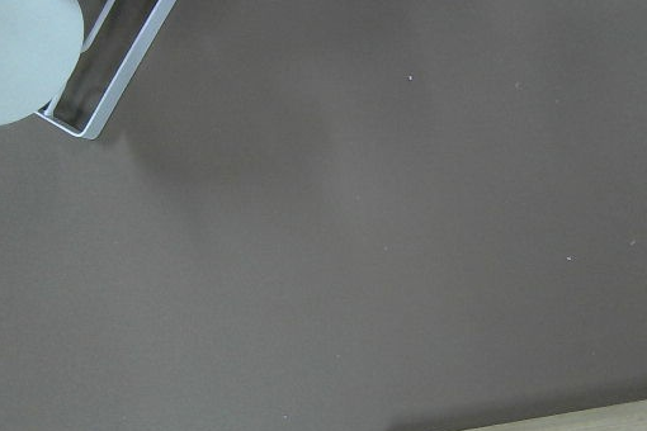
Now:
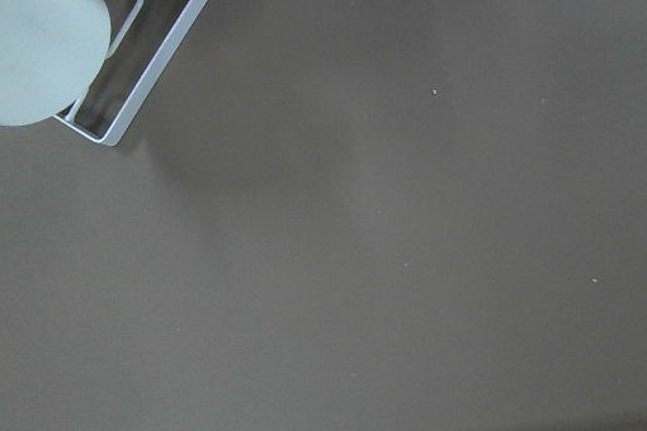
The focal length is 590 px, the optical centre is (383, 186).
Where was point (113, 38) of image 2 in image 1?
[88, 32]
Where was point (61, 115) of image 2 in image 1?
[40, 111]
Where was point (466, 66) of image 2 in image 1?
[442, 50]
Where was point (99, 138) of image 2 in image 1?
[79, 132]
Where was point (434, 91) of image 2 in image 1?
[412, 76]
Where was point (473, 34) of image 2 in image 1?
[448, 18]
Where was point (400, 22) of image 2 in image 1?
[376, 7]
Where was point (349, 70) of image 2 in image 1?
[327, 56]
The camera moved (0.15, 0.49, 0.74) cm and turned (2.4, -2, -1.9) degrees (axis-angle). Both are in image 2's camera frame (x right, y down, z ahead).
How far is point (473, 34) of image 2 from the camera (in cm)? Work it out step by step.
Same point in image 1: (448, 18)
Lens distortion: small
With the camera's turn undone = (448, 18) rotated by (-2.4, 2, 1.9) degrees = (473, 46)
Parallax in y = 46 - 34 = 12 px
Pixels from centre = 46 - 186 = -140 px
Depth = (focal length * move down - pixels from centre * move ahead) / parallax = (590 * 0.49 - (-140) * 0.74) / 12 = (289.1 - (-103.6)) / 12 = 392.7 / 12 = 32.7 cm
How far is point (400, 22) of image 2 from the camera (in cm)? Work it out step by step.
Same point in image 1: (376, 7)
Lens distortion: small
With the camera's turn undone = (376, 7) rotated by (-2.4, 2, 1.9) degrees = (402, 34)
Parallax in y = 34 - 22 = 12 px
Pixels from centre = 34 - 186 = -152 px
Depth = (focal length * move down - pixels from centre * move ahead) / parallax = (590 * 0.49 - (-152) * 0.74) / 12 = (289.1 - (-112.48)) / 12 = 401.58 / 12 = 33.5 cm
